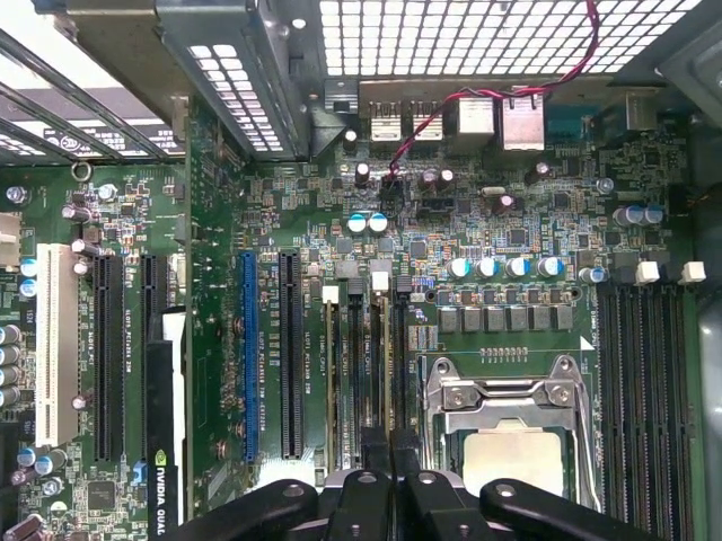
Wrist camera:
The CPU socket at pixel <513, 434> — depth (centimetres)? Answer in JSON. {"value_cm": 19.4}
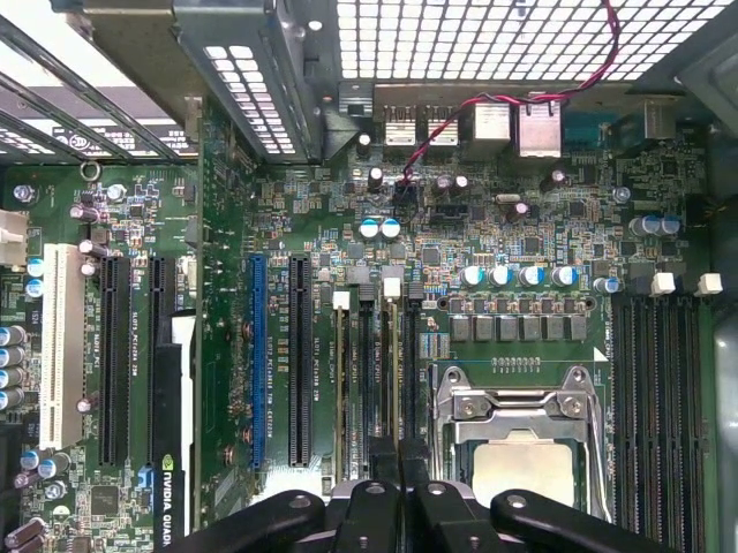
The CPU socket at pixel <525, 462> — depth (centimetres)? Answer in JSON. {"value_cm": 19.5}
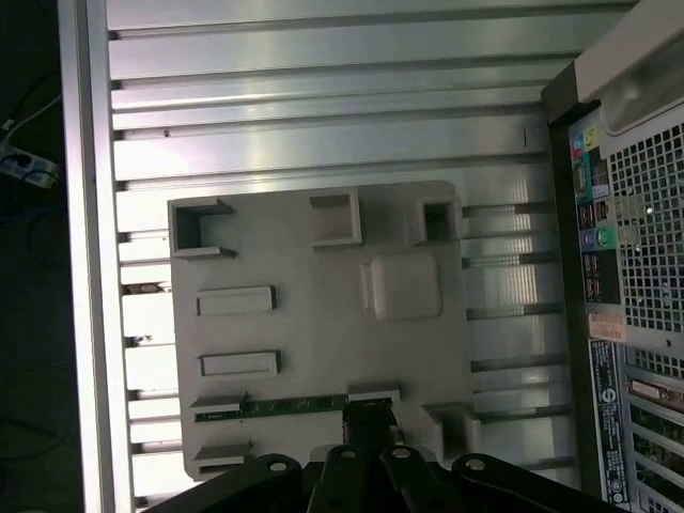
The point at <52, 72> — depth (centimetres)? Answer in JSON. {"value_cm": 116.3}
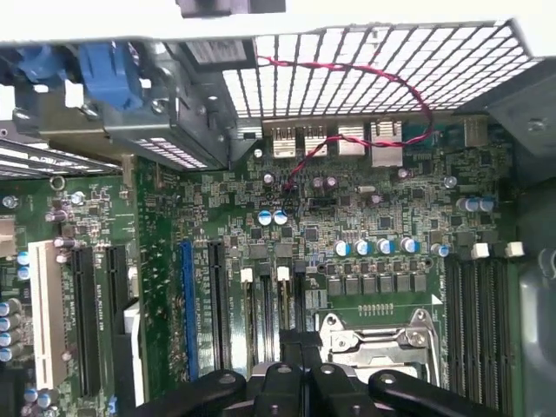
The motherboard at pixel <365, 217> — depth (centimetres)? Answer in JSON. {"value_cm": 21.2}
